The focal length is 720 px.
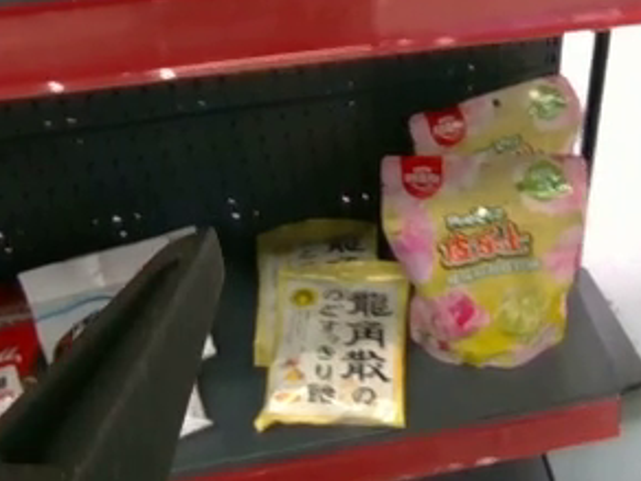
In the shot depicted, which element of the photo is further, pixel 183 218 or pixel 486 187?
pixel 183 218

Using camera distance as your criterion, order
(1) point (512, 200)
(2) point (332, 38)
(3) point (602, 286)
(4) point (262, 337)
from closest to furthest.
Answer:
(2) point (332, 38)
(1) point (512, 200)
(4) point (262, 337)
(3) point (602, 286)

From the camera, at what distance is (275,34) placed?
0.359 m

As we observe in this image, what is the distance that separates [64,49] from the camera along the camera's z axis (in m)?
0.362

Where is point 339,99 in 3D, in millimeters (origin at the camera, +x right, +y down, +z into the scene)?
(23, -143, 758)

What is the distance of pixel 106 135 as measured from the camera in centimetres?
76.7

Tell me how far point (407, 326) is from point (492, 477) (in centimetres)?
43.5

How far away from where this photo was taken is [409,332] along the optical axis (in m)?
0.717

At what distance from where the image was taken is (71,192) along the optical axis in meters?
0.809

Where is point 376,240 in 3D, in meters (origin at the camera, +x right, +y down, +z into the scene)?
(0.066, 0.001, 0.814)

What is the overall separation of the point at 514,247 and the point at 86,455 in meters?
0.561

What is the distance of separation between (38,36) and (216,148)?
42.7 cm

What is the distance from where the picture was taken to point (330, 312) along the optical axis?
0.725 meters

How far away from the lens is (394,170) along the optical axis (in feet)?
2.041

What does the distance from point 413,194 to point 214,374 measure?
0.264 meters

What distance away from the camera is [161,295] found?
0.361ft

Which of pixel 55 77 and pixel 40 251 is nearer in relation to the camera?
pixel 55 77

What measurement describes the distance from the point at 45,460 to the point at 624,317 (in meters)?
1.427

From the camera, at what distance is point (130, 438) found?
0.093 metres

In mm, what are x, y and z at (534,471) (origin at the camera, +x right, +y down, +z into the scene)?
(317, 341, 1023)

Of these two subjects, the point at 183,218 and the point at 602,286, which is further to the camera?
the point at 602,286

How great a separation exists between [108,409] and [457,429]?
1.938 ft

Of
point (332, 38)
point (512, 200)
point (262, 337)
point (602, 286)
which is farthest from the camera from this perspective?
point (602, 286)
